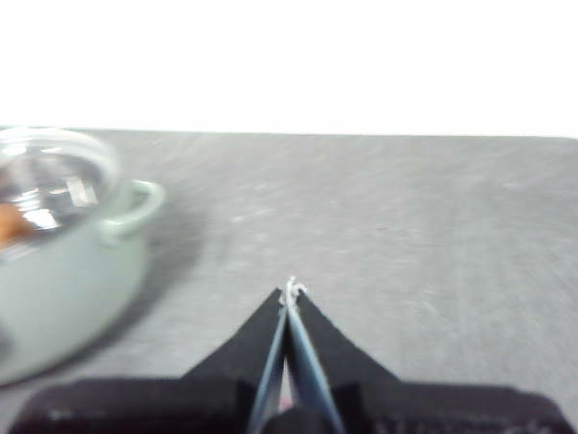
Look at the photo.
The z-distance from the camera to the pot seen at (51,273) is 328 millimeters.
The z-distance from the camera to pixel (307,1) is 636 millimeters.
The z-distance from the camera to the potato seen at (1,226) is 397 millimeters.
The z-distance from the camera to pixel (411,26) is 639 millimeters.
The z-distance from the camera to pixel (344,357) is 88 millimeters.
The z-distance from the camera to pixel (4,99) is 795 millimeters.
